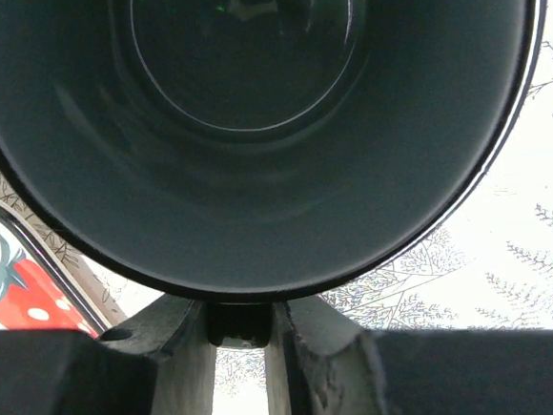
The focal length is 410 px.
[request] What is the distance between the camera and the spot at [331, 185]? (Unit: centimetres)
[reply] 11.1 centimetres
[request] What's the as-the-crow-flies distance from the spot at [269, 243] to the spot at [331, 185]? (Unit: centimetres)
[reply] 2.5 centimetres
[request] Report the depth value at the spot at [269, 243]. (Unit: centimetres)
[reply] 9.9 centimetres
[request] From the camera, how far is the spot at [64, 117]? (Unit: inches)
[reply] 3.5 inches
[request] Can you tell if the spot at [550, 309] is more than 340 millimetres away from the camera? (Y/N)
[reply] N
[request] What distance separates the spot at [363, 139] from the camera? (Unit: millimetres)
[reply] 116 millimetres
